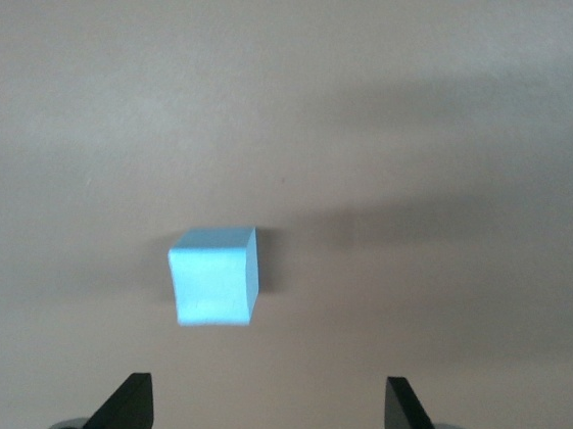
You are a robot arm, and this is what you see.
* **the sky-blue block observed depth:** 12 inches
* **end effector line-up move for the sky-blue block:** Left by 2 inches, up by 2 inches
